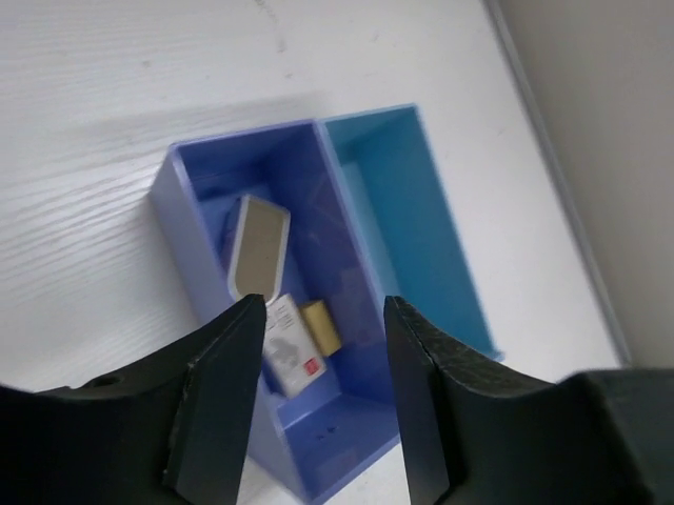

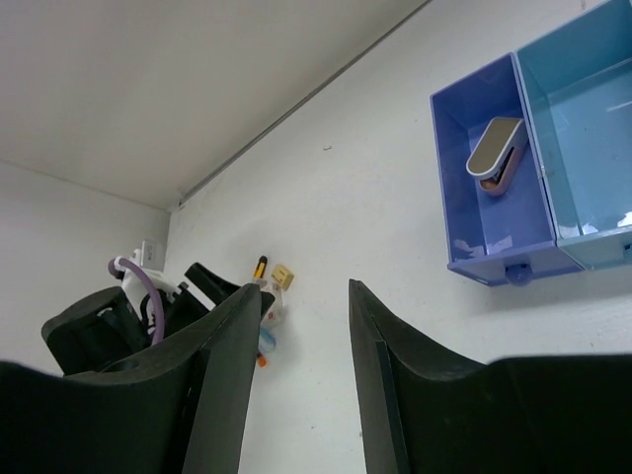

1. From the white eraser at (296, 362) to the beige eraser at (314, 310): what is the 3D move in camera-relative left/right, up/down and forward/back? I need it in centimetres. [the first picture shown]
1.0 cm right, then 2.9 cm up, then 0.6 cm forward
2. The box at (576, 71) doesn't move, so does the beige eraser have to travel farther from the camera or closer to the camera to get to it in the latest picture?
Closer
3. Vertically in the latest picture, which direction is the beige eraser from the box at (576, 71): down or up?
Down
